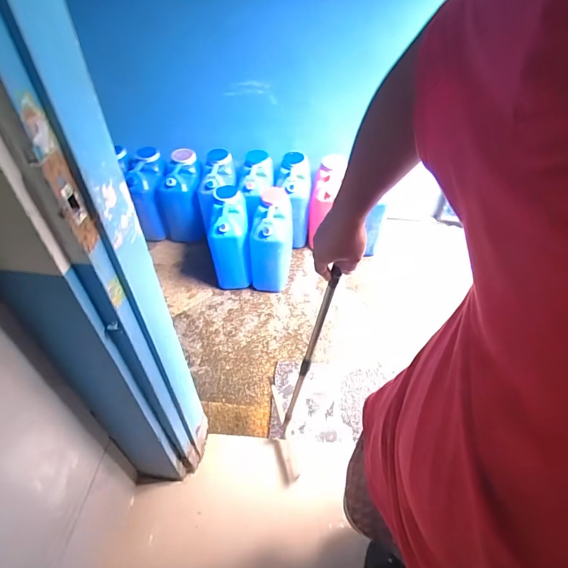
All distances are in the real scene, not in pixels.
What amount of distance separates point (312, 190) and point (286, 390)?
1.054m

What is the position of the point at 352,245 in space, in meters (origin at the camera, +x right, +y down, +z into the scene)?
(0.099, -0.055, 0.559)

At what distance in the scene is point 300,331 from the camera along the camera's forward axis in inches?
70.70

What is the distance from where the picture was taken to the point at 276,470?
1.213 meters

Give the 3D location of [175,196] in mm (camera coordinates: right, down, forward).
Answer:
(-559, -451, 1984)

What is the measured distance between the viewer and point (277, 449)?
126.0 cm

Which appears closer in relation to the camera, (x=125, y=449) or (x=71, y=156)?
(x=71, y=156)

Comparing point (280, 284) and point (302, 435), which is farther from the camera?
point (280, 284)

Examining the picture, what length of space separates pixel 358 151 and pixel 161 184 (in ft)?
5.415

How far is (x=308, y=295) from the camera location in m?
1.924

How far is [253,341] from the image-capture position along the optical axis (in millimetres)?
1771

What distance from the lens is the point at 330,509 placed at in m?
1.135

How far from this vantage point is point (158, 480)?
1.180m

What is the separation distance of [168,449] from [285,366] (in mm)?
679

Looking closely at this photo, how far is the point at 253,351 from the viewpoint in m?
1.725

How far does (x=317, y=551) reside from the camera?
3.633ft

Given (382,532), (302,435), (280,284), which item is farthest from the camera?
(280,284)

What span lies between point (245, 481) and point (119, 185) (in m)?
0.974

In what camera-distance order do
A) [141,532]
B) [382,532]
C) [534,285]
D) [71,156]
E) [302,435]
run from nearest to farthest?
[534,285] → [71,156] → [382,532] → [141,532] → [302,435]

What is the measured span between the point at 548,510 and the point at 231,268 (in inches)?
65.97

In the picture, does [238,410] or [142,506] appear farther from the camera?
[238,410]

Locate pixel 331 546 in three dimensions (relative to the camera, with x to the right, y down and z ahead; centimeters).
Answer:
(13.7, 76.0, 111.0)

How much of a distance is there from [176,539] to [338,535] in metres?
0.463
